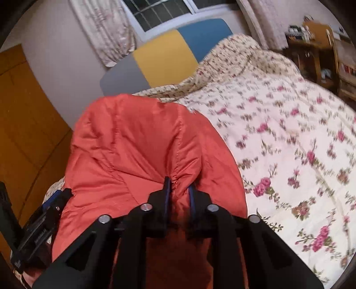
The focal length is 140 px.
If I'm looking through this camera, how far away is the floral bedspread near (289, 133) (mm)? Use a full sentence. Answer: In this image, the depth of the floral bedspread near (289, 133) is roughly 181 millimeters.
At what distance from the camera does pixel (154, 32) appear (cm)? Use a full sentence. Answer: The camera sees pixel (154, 32) at a depth of 94.7 centimeters.
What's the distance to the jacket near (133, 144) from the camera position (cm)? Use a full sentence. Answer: In camera coordinates, the jacket near (133, 144) has a depth of 14.5 centimeters.
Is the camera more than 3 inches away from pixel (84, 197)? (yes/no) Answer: Yes
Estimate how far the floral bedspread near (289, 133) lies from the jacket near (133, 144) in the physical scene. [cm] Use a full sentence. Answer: Going straight from the jacket near (133, 144) to the floral bedspread near (289, 133) covers 24.8 centimeters.
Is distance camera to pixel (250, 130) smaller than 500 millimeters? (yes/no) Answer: Yes
